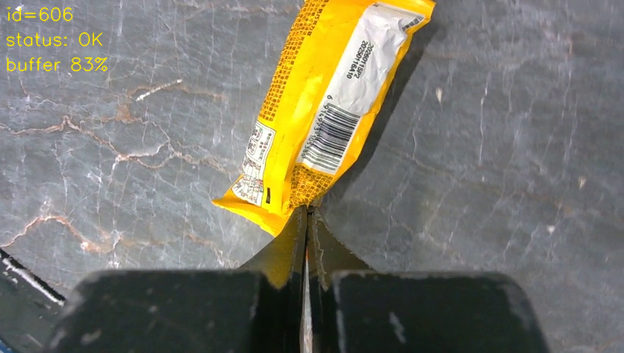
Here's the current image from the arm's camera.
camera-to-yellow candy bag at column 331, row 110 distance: 13 cm.
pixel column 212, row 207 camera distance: 18 cm.
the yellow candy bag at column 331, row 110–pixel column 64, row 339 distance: 12 cm.
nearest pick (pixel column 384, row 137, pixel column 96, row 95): Pixel column 384, row 137.
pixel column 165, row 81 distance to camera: 19 cm.
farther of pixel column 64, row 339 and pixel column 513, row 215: Pixel column 513, row 215.
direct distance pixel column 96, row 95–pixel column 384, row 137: 18 cm.
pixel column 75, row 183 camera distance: 21 cm.
